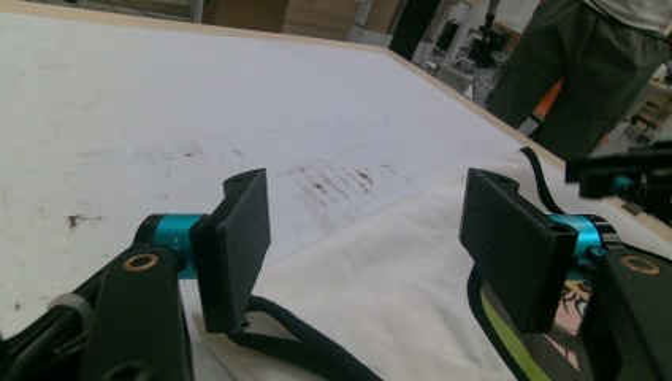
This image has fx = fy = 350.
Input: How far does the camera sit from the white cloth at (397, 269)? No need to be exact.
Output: 20 cm
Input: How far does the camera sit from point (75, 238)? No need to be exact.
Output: 15 cm
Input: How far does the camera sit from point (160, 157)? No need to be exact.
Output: 21 cm
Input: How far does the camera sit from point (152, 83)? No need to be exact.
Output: 27 cm
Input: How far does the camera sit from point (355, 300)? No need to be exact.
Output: 18 cm
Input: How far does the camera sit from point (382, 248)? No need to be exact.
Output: 21 cm
